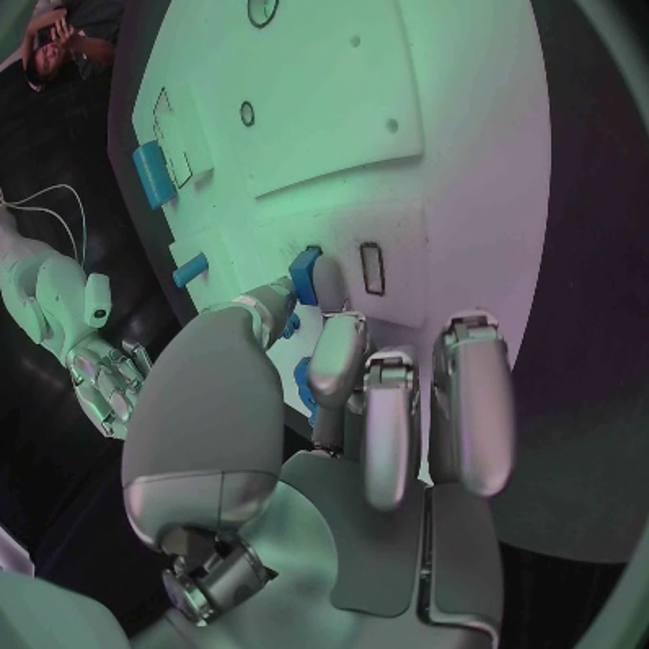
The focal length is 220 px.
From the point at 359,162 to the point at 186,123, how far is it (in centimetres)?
14.0

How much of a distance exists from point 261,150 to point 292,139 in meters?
0.02

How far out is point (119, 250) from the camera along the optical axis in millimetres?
640

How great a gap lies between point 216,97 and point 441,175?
141 millimetres

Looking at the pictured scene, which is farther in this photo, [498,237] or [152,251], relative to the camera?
[152,251]

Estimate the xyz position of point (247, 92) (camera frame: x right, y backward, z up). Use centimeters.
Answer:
(-4.1, -9.3, 10.4)

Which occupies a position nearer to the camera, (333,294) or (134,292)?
(333,294)

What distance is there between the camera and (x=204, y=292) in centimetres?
24.2

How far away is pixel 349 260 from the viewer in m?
0.12

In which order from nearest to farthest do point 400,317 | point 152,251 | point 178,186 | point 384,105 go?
point 384,105, point 400,317, point 178,186, point 152,251

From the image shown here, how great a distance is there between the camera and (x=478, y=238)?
0.260 ft

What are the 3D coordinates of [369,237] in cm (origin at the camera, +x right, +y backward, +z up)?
(2.2, -10.3, 3.3)

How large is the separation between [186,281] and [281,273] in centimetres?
10.6

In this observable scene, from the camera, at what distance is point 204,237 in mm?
188

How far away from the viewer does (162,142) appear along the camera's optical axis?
5.87 inches

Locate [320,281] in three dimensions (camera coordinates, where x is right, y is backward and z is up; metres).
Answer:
(-0.002, -0.116, 0.018)

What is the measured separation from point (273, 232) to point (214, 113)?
0.09 meters

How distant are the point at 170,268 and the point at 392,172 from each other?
14.94 inches

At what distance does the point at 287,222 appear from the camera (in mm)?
128

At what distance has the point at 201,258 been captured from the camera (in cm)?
19.8

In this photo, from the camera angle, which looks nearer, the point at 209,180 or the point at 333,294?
the point at 333,294

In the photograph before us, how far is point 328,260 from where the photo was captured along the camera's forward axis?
0.12 metres

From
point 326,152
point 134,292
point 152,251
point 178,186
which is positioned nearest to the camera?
point 326,152
